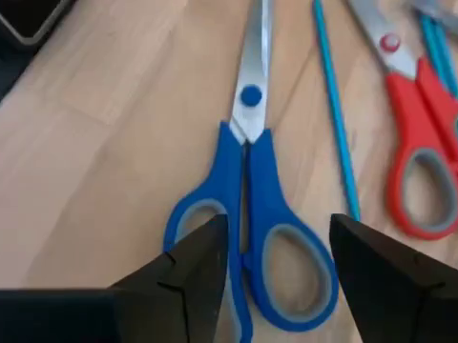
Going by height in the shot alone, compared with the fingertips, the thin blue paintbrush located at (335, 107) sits higher.
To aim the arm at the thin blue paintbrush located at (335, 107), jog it 3.4 centimetres right and 3.2 centimetres up.
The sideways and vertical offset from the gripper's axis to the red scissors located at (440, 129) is 9.0 centimetres right and 2.1 centimetres up.
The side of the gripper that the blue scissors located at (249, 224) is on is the left.
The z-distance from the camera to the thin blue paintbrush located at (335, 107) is 15.8 centimetres.
